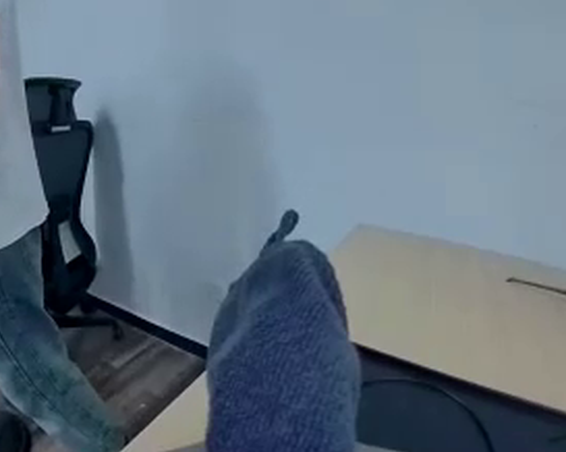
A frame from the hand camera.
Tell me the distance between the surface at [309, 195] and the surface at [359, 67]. About 34.4 cm
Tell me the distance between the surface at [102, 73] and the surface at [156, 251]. About 72.9 cm
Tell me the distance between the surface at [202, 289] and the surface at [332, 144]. About 69.8 cm
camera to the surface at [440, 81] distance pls About 63.9 cm
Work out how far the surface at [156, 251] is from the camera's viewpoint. About 118.1 cm
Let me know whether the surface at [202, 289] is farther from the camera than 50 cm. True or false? True
